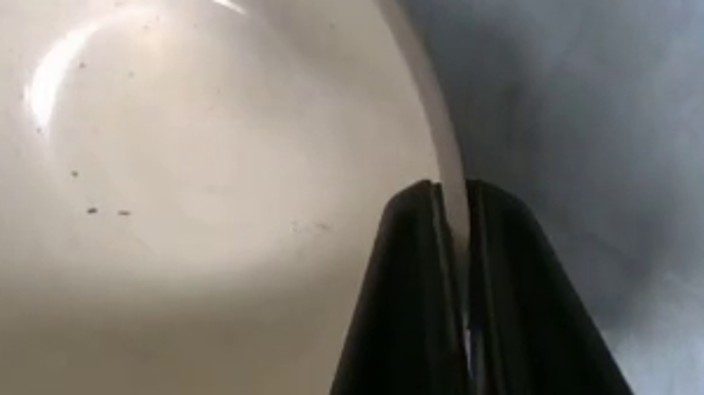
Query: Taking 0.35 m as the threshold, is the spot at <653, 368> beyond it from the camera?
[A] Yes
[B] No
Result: A
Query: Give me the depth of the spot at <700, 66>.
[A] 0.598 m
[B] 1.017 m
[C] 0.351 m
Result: A
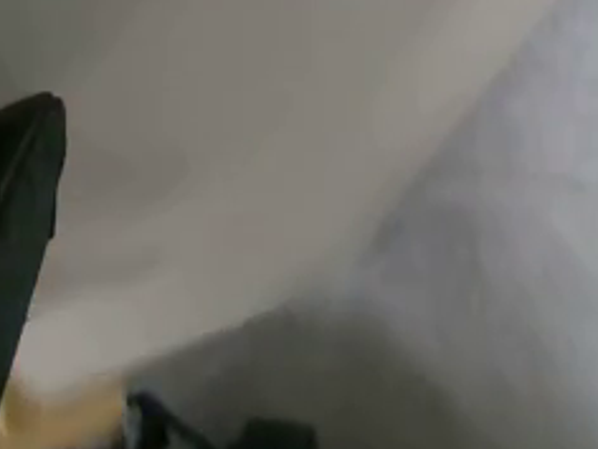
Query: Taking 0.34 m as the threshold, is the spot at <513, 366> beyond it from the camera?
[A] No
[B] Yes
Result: B
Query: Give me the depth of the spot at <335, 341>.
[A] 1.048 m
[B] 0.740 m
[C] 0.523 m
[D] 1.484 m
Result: B
